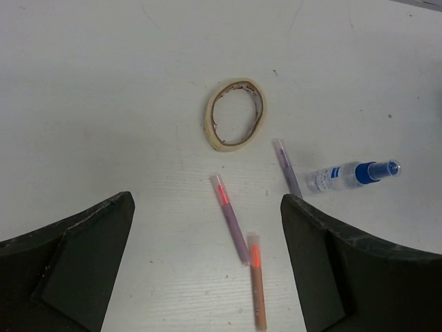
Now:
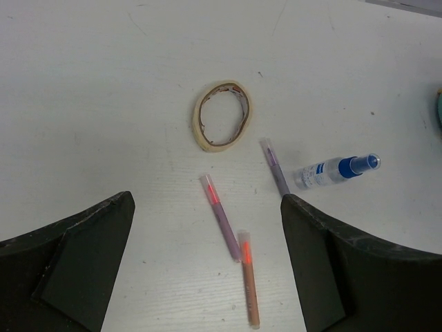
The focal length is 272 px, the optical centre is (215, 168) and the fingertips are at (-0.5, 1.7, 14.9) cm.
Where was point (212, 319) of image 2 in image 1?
[218, 322]
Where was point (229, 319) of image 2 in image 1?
[236, 323]
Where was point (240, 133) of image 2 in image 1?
[253, 133]
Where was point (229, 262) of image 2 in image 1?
[237, 265]
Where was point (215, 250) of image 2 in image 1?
[224, 251]
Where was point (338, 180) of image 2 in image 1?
[354, 186]
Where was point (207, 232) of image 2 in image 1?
[216, 234]
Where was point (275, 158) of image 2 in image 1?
[288, 160]
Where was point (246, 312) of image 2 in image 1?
[253, 316]
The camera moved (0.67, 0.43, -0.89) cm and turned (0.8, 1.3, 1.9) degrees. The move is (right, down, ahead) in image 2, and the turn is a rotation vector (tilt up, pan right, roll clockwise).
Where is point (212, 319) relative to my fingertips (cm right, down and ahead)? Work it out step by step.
Match in image 1: (218, 322)
Lens distortion: small
With the camera's turn undone = (218, 322) rotated by (-0.8, -1.3, -1.9) degrees = (217, 327)
Disparity in y = 327 - 319 = 8 px, too small to triangulate
Depth by eye: about 33.3 cm
Right of the camera: about -0.4 cm
Down from the camera: about 18.7 cm
From the fingertips = (right, down, depth) - fingertips = (-0.4, 18.7, 33.3) - (-0.5, 1.7, 14.9) = (0.1, 17.0, 18.4) cm
If I closed now, would that point be between the fingertips? no
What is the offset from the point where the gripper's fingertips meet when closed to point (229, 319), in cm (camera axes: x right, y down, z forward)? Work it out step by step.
Match in image 1: (236, 323)
Lens distortion: small
With the camera's turn undone = (236, 323) rotated by (-0.8, -1.3, -1.9) degrees = (235, 327)
Disparity in y = 327 - 319 = 8 px, too small to triangulate
Depth by eye: about 33.8 cm
Right of the camera: about 1.7 cm
Down from the camera: about 19.0 cm
From the fingertips = (right, down, depth) - fingertips = (1.7, 19.0, 33.8) - (-0.5, 1.7, 14.9) = (2.2, 17.3, 18.9) cm
If I closed now, would that point be between the fingertips? no
